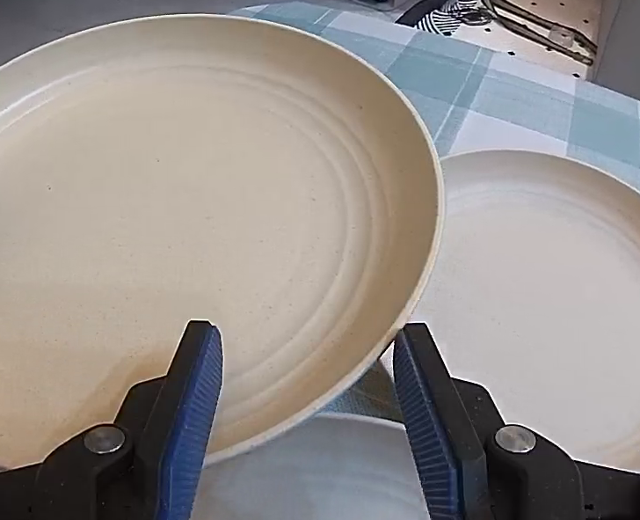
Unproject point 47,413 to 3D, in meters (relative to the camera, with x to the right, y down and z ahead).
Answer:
(-0.080, 0.047, 0.141)

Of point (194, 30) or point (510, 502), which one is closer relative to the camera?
point (510, 502)

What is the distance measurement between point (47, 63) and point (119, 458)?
0.642 feet

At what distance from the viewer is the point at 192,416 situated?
0.095 m

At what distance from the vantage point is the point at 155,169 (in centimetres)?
19.7

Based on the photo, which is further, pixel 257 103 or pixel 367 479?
pixel 257 103

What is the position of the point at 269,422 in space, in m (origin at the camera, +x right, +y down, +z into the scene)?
(-0.012, 0.041, 0.132)

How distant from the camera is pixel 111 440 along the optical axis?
81 mm

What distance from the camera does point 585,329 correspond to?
9.75 inches

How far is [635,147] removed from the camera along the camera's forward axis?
352 mm

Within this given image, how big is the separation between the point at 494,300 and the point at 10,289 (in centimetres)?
21.7

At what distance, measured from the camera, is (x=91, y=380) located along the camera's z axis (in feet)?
0.497

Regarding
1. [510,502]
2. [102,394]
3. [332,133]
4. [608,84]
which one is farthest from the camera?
[608,84]

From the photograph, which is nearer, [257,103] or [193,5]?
[257,103]

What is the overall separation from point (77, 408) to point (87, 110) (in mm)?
130

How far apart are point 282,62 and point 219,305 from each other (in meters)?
0.108

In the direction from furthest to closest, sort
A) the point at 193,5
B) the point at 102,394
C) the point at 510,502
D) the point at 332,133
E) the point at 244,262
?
1. the point at 193,5
2. the point at 332,133
3. the point at 244,262
4. the point at 102,394
5. the point at 510,502

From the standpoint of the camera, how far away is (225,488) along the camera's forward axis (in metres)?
0.184

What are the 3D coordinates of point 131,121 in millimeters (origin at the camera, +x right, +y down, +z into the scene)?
(-78, -56, 208)

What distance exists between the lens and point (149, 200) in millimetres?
189

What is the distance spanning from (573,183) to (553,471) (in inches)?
10.13

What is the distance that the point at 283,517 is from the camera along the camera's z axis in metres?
0.181
